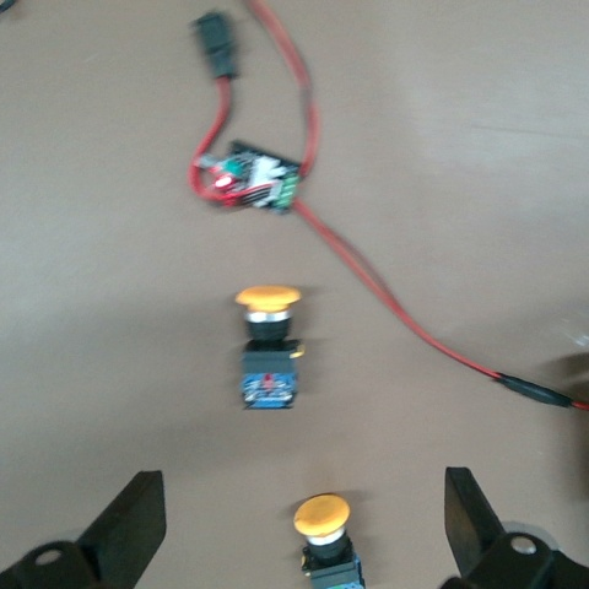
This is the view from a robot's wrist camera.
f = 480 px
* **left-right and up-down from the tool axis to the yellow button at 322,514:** 0.1cm to the left, then 10.0cm down
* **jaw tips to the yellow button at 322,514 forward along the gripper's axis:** 15.5cm
